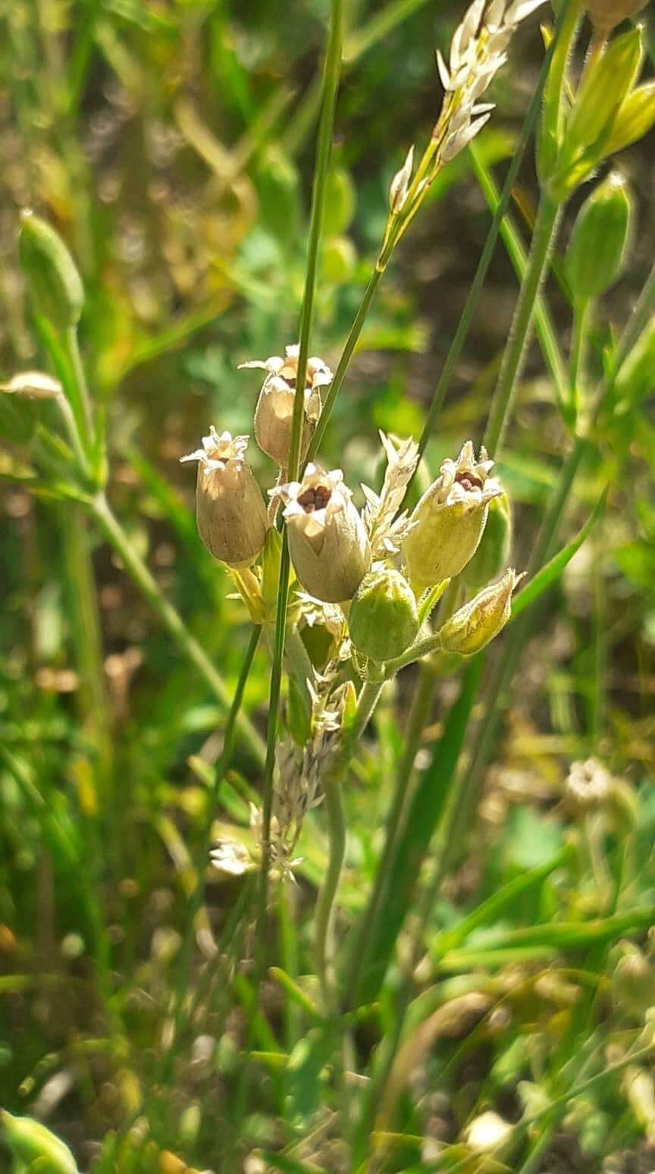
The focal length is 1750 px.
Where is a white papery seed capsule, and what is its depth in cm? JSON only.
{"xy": [325, 535], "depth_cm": 14.1}
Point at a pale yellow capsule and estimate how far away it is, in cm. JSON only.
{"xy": [228, 500], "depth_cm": 14.8}
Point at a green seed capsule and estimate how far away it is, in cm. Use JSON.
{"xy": [599, 240], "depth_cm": 17.6}
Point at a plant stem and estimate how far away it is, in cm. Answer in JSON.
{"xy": [500, 681], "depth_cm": 19.4}
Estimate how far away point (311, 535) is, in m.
0.141
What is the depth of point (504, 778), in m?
0.268
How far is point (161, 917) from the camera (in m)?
0.245
